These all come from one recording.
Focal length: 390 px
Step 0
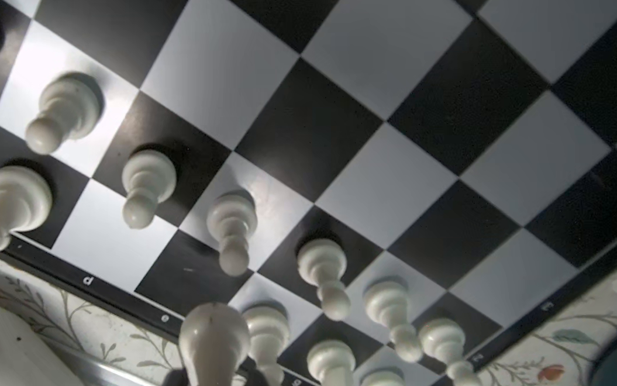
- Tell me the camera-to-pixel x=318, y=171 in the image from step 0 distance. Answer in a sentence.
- Pixel x=318, y=171 in the image from step 0 has a depth from the camera of 124 mm.
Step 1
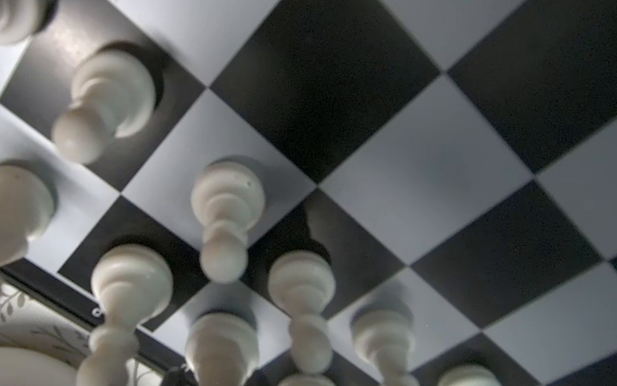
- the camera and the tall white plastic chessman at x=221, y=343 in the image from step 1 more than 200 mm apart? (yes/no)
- No
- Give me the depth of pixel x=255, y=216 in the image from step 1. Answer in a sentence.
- Pixel x=255, y=216 in the image from step 1 appears at a camera distance of 84 mm.
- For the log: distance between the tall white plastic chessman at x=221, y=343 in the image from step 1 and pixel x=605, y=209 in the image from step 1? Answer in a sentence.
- Taking depth into account, the tall white plastic chessman at x=221, y=343 in the image from step 1 and pixel x=605, y=209 in the image from step 1 are 91 mm apart.
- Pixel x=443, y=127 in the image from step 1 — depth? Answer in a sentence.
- Relative to the camera, pixel x=443, y=127 in the image from step 1 sits at a depth of 87 mm.
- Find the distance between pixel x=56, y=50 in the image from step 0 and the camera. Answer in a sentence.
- The distance between the lens and pixel x=56, y=50 in the image from step 0 is 91 mm.
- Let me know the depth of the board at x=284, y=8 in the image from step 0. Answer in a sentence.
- In camera coordinates, the board at x=284, y=8 in the image from step 0 has a depth of 99 mm.
